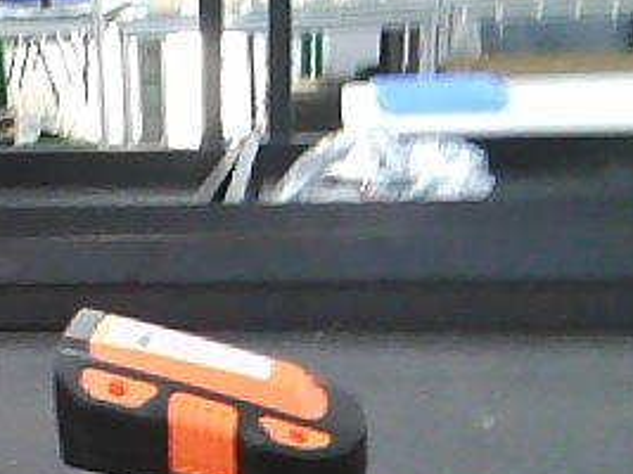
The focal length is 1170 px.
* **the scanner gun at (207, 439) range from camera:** 36.8 centimeters.
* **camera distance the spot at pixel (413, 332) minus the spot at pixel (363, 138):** -85.8 centimeters.
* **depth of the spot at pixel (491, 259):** 94.3 centimeters.
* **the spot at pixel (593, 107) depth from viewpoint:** 230.8 centimeters.
